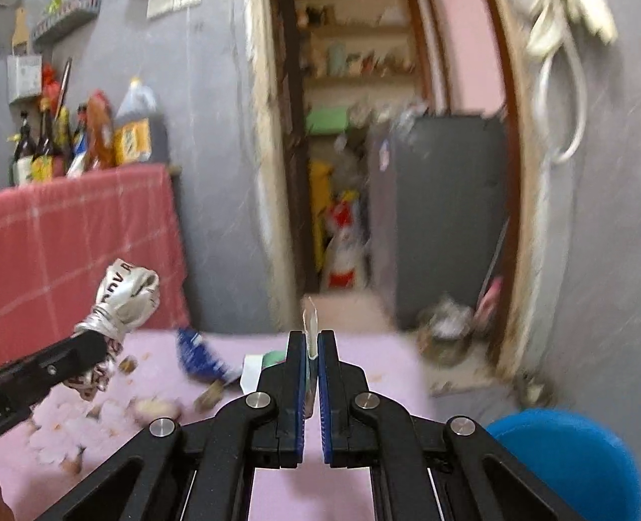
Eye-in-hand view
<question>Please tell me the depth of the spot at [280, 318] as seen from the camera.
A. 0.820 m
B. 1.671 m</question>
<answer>A</answer>
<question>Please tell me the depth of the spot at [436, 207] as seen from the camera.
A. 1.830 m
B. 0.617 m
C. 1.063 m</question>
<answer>C</answer>
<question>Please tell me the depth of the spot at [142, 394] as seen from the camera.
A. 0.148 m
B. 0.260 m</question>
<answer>B</answer>
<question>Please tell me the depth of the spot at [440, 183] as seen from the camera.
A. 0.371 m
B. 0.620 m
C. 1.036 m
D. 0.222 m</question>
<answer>C</answer>
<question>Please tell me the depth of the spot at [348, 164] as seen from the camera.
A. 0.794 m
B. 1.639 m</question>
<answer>B</answer>
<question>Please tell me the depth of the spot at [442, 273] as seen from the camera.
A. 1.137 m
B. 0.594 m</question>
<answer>A</answer>
